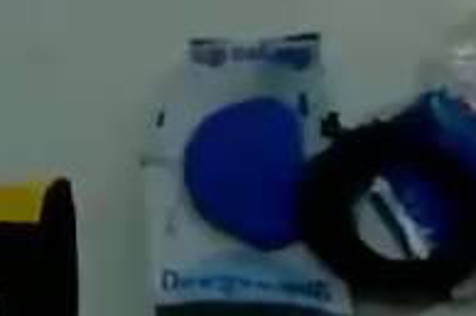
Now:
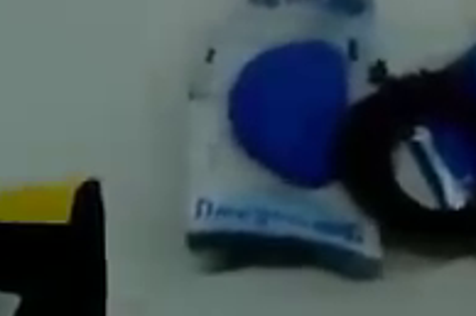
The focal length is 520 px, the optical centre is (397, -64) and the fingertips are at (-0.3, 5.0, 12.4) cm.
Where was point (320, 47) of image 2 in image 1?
[270, 104]
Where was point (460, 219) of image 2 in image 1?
[426, 268]
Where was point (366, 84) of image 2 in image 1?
[320, 139]
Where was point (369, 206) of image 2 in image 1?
[334, 264]
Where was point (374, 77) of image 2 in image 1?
[327, 131]
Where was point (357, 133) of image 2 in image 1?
[315, 190]
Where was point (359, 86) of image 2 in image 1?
[313, 142]
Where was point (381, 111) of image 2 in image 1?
[338, 165]
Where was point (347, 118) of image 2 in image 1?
[304, 175]
